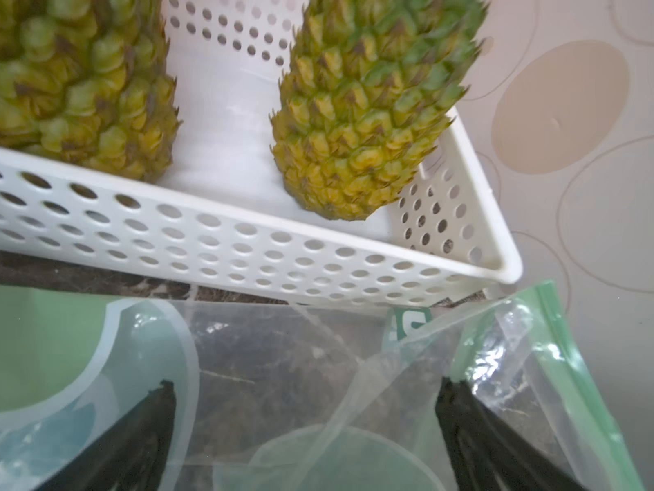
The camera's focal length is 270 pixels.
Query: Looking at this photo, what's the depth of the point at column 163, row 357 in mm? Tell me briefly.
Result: Close to 135 millimetres.
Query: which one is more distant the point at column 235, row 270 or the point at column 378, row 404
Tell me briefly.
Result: the point at column 378, row 404
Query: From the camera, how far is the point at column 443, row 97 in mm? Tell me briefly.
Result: 139 millimetres, roughly.
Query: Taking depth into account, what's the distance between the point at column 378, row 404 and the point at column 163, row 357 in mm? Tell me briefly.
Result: They're about 123 millimetres apart.
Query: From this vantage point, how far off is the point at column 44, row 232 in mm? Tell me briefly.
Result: Close to 112 millimetres.
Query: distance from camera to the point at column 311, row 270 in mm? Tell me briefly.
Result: 138 millimetres, roughly.
